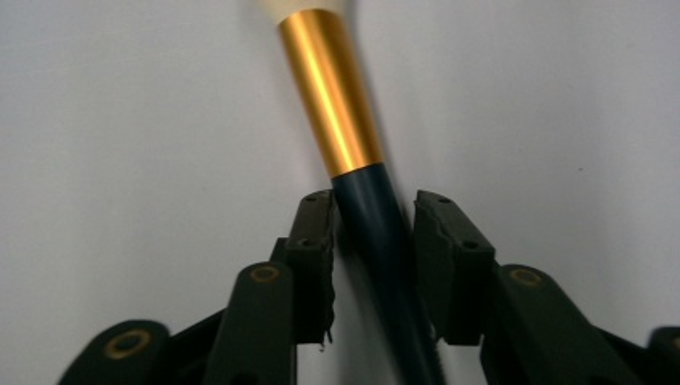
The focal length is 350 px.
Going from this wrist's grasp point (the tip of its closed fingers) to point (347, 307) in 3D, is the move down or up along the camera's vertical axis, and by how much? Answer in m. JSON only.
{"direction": "down", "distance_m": 0.030}

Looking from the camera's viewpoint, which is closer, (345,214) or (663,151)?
(345,214)

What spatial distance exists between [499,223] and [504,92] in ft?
0.147

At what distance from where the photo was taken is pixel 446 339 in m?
0.074

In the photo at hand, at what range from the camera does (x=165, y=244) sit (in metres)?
0.114

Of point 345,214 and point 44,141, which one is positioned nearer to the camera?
point 345,214

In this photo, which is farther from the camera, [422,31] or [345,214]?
[422,31]

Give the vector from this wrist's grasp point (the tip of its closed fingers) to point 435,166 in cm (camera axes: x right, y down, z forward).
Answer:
(2.3, -1.5, 0.4)

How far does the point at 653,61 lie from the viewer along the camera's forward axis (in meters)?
0.120

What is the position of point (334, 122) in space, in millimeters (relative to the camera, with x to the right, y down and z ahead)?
(-1, -18, 90)

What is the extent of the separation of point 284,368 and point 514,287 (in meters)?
0.042

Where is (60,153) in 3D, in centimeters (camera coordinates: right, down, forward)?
(-9.4, -1.3, 11.6)

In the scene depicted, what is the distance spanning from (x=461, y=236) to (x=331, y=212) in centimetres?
3.2

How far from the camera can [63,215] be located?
0.115 metres

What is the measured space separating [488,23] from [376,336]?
0.113 meters

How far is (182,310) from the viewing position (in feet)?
0.370

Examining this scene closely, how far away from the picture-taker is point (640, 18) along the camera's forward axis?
121mm

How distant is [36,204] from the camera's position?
0.376 feet

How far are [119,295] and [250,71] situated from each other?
86mm

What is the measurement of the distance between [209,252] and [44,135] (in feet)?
0.226

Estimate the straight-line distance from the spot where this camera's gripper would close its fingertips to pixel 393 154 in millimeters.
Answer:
22

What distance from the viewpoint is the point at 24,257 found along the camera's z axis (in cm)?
11.4

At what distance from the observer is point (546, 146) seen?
0.117 metres

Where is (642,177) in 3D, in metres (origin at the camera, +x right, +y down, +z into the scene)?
(0.103, -0.005, 0.117)

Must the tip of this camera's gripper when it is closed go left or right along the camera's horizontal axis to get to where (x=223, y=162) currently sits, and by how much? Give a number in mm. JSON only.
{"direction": "left", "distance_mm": 47}
